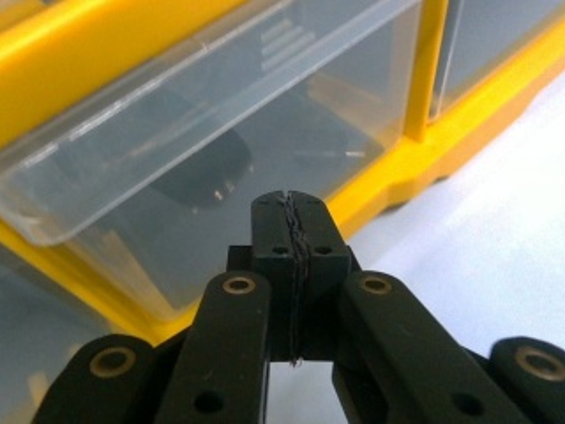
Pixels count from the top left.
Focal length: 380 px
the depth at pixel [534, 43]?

168 millimetres

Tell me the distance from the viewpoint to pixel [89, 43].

53 millimetres

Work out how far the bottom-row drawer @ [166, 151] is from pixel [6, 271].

41 millimetres

